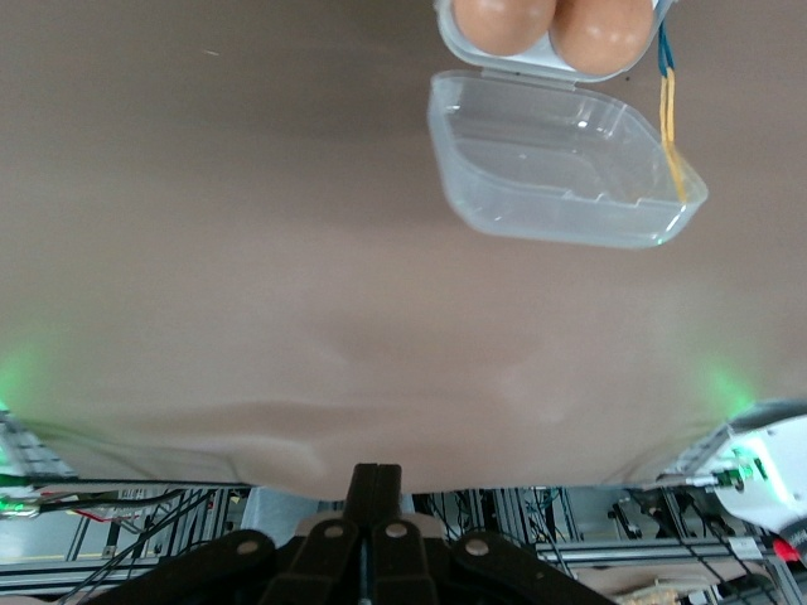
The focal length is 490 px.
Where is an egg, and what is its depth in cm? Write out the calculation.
Position in the image: (502, 28)
Edge pixels: (459, 27), (547, 27)
Span in the image = 547 − 459 = 88 px
Physical span ≈ 3.7 cm
Distance from the camera = focal length × physical span / span in the image = 490 × 3.7 / 88 = 20.6 cm
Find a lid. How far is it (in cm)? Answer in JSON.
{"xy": [545, 160], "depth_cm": 25.7}
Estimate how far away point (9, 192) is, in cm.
29.0
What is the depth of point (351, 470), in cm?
66.3
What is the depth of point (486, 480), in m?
0.73
